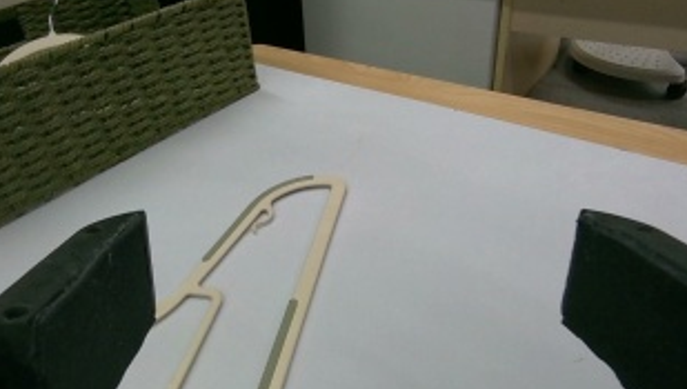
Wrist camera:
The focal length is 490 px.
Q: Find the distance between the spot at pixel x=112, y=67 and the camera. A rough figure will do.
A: About 425 millimetres from the camera.
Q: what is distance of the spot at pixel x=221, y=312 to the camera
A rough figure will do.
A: It's 299 millimetres away.
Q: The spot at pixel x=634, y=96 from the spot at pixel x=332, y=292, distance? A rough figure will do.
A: About 1763 millimetres, straight-line.
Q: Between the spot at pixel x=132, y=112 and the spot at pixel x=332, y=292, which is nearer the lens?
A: The spot at pixel x=332, y=292 is the nearer one.
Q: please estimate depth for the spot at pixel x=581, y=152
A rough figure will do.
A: About 410 millimetres.
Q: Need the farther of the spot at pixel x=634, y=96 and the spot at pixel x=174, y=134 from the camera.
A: The spot at pixel x=634, y=96 is deeper.
